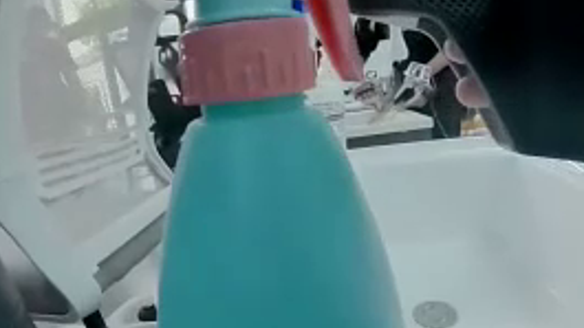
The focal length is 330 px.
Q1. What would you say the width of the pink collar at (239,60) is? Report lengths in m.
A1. 0.019 m

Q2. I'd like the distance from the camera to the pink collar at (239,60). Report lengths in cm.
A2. 7.6 cm

